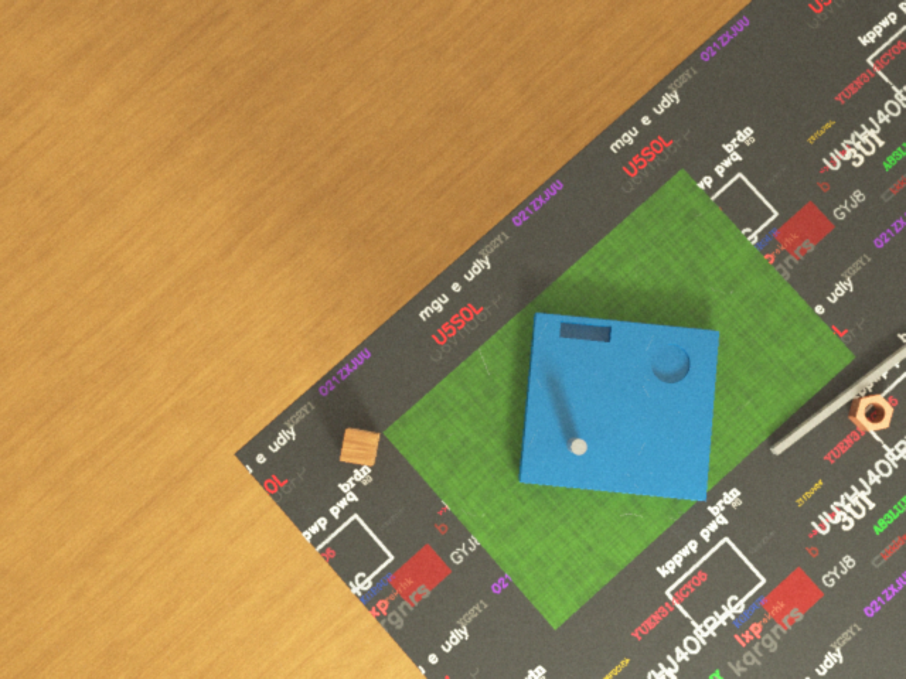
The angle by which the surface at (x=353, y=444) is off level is 0°.
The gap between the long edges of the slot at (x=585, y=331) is 2 cm.
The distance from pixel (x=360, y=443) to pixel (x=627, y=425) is 31 cm.
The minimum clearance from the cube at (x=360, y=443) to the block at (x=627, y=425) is 17 cm.
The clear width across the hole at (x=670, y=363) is 5 cm.
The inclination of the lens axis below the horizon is 86°.
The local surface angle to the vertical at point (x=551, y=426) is 90°.
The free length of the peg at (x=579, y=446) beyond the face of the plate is 4 cm.
